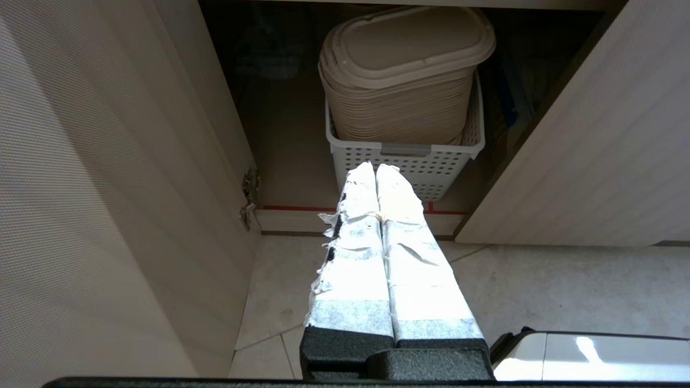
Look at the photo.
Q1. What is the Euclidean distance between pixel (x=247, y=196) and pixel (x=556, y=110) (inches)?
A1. 18.5 in.

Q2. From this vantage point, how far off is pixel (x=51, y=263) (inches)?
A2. 8.8 in.

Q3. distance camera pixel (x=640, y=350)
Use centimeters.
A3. 42.7 cm.

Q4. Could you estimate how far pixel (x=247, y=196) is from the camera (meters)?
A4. 0.608 m.

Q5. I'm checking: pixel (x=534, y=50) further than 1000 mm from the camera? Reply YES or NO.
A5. NO.

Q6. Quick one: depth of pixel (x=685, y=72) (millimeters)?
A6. 332 mm.

